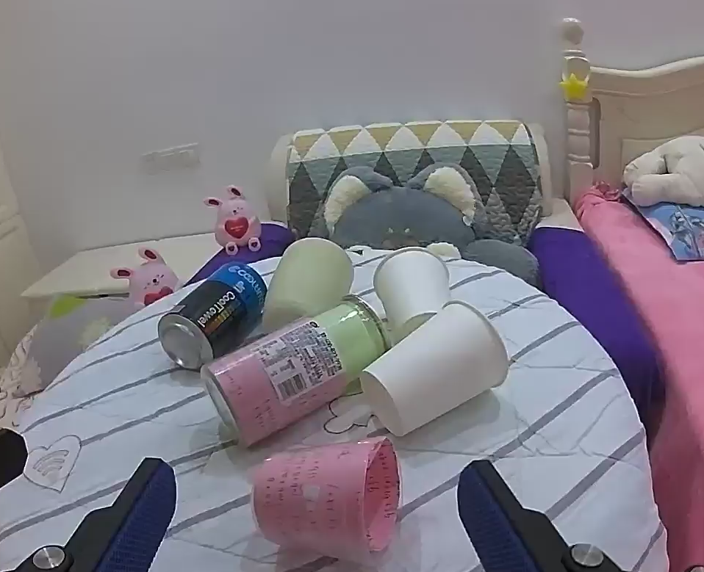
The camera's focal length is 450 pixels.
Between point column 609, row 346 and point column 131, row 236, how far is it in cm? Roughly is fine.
Roughly 163 cm.
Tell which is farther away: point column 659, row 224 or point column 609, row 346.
Point column 659, row 224.
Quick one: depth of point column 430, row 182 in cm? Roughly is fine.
Roughly 102 cm.
